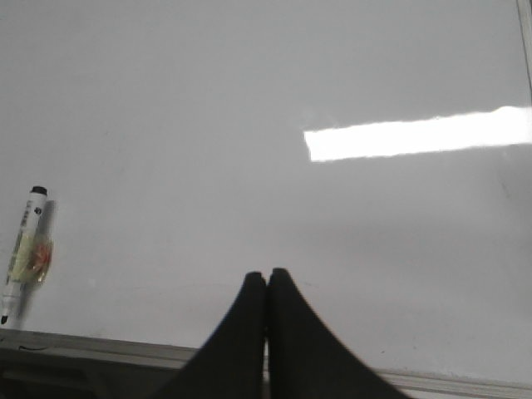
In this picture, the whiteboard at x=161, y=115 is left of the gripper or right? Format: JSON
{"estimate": "left"}

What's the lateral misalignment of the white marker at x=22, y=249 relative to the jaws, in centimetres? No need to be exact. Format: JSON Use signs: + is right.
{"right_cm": -23}

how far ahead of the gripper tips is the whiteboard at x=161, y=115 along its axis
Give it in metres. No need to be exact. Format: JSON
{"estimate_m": 0.32}

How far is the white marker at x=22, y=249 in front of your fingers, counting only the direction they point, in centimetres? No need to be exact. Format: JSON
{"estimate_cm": 25}

